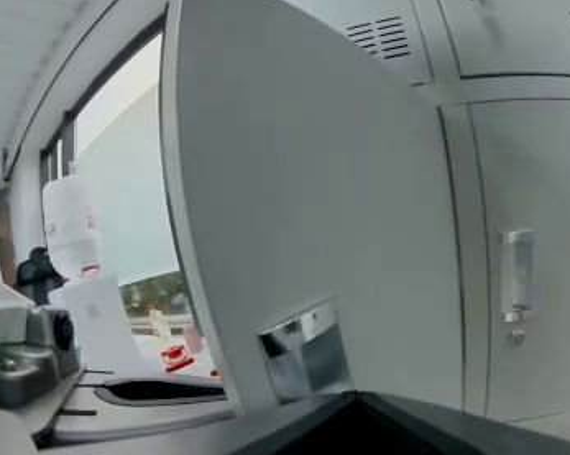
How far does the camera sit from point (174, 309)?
158.4 centimetres

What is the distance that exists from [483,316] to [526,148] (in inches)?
7.63

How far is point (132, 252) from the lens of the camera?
1746mm

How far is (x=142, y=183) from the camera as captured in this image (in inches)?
64.28

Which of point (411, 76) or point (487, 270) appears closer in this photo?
point (487, 270)

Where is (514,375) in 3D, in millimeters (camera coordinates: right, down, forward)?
(273, 176, 180)

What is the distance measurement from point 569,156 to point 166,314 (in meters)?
1.962

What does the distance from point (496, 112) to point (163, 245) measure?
1692 mm

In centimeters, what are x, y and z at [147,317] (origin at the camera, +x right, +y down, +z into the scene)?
(-105.7, 61.9, 176.1)

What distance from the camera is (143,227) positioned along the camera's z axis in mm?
1650

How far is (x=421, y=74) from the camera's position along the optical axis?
23.0 cm

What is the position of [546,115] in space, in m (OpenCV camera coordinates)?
(0.258, -0.138, 0.165)

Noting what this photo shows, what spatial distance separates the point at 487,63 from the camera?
19.4 centimetres

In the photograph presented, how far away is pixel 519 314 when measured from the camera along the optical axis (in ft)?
0.596

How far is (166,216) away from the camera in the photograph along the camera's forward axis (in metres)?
1.520

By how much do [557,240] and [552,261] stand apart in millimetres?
25

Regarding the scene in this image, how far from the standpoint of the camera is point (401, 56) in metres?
0.239

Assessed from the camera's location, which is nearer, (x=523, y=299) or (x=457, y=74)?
(x=523, y=299)

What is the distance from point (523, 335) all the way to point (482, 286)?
0.087 meters

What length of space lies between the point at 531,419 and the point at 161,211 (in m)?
1.788
